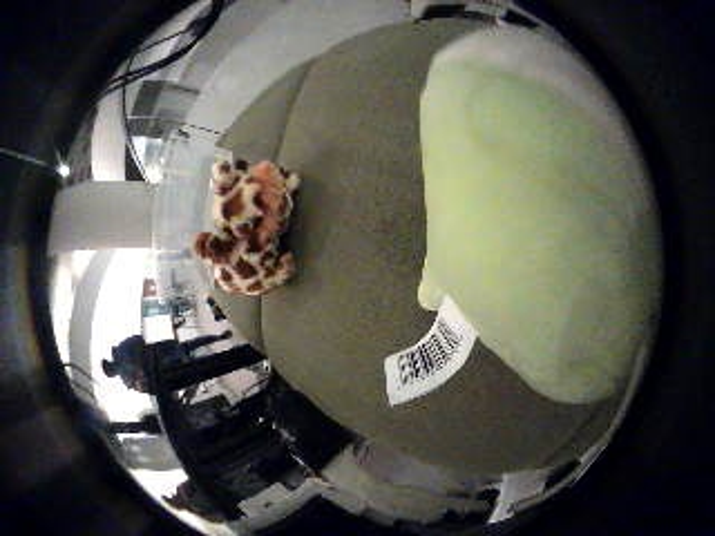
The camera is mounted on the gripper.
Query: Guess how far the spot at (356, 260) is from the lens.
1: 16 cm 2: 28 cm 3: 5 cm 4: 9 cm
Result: 1: 16 cm
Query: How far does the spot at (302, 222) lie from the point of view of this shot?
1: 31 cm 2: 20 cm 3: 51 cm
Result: 2: 20 cm
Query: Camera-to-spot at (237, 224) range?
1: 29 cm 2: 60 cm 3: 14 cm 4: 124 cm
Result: 3: 14 cm
